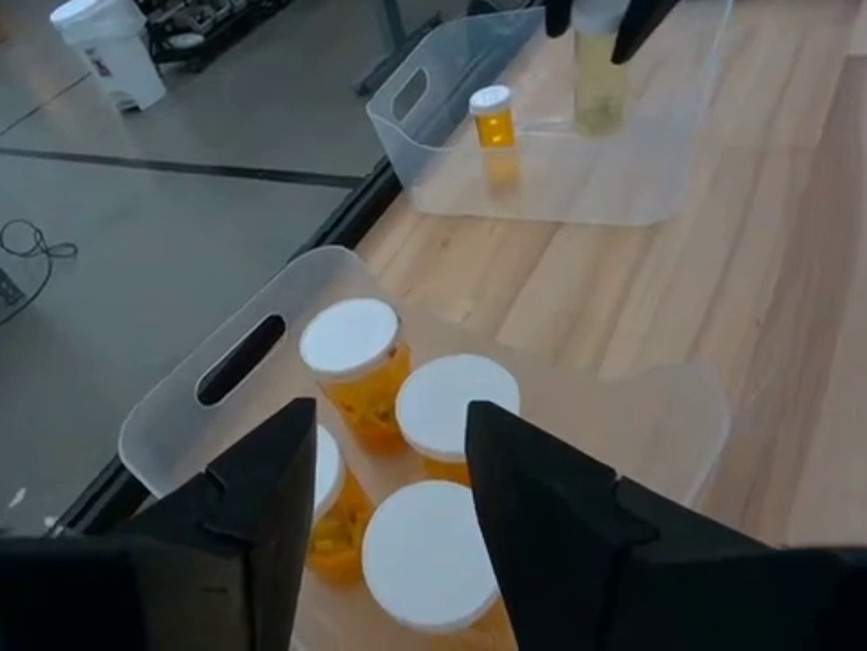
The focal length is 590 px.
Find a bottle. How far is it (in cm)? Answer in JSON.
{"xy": [604, 78], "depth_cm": 25.2}
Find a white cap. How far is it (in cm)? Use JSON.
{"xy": [456, 380], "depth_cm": 22.8}
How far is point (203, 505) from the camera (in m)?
0.07
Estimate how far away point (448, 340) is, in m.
0.34
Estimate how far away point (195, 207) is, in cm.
252.9
